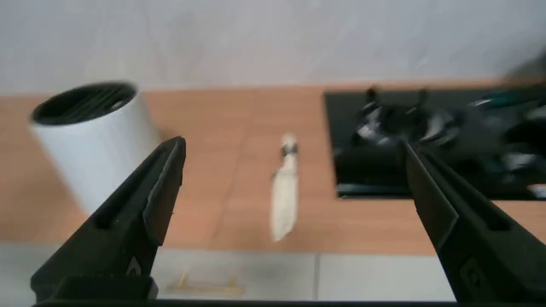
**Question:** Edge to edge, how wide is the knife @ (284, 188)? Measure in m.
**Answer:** approx. 0.047 meters

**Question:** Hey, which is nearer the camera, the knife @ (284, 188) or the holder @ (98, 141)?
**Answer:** the holder

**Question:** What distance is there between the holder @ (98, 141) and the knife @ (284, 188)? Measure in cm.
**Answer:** approx. 28.7 centimeters

